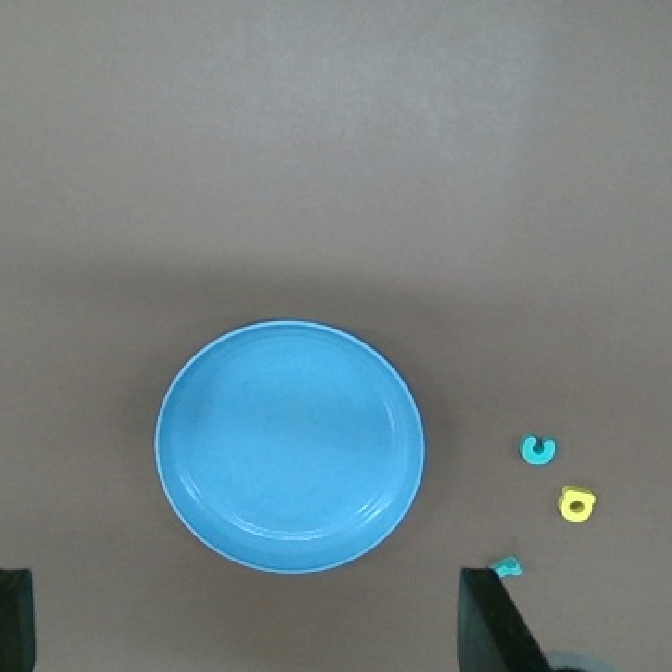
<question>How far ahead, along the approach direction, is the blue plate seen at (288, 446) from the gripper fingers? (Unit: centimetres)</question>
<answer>The fingertips would draw level with the blue plate seen at (288, 446) after a forward move of 38.1 cm.</answer>
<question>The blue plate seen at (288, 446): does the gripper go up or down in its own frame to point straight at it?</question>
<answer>In the gripper frame, pointing straight at the blue plate seen at (288, 446) requires the gripper to move down.</answer>
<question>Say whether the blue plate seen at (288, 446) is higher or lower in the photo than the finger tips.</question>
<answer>The blue plate seen at (288, 446) is higher in the photo.</answer>
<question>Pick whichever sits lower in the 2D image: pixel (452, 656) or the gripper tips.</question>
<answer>In the 2D image, pixel (452, 656) appears lower than the gripper tips.</answer>
